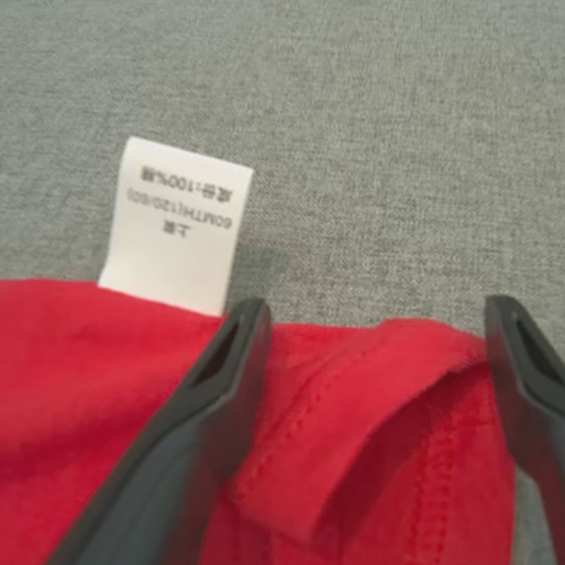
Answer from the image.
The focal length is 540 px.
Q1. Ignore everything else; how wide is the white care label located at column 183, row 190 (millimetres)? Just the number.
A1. 25

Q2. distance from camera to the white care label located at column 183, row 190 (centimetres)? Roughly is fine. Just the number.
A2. 10

